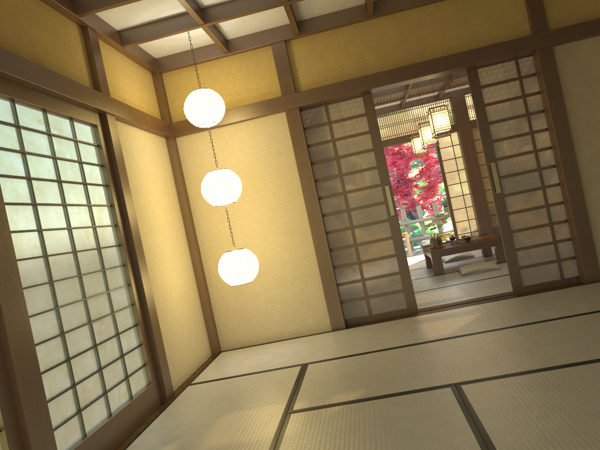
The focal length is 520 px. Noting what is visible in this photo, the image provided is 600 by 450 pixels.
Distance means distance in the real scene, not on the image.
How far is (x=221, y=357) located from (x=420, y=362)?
7.13 ft

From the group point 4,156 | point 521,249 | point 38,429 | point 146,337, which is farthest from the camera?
point 521,249

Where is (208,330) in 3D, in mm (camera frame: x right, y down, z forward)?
(-916, 1057, 5222)

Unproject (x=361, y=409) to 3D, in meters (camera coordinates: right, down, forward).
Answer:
(0.35, 1.04, 2.94)

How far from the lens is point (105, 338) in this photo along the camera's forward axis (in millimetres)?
3379

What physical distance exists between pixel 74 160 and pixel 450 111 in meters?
8.25

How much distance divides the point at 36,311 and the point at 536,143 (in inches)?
177

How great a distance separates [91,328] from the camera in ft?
10.6

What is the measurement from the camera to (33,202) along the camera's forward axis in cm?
293

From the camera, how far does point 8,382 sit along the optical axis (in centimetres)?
241

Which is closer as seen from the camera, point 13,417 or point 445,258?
point 13,417

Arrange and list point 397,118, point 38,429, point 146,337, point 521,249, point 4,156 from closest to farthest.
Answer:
point 38,429, point 4,156, point 146,337, point 521,249, point 397,118

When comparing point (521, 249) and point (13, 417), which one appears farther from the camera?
point (521, 249)

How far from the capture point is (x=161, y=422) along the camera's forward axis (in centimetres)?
346

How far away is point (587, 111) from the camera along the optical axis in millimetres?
4835

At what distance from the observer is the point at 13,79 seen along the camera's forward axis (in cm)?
290

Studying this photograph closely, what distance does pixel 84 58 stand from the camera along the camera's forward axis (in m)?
3.86

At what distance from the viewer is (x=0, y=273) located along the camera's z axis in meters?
2.45

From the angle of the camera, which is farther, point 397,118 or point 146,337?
point 397,118

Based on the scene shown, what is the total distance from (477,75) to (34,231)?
13.6 feet

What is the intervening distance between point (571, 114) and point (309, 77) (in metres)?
2.50

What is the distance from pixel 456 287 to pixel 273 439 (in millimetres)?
3794

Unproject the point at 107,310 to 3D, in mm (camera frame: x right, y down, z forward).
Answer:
(-1287, 574, 3473)
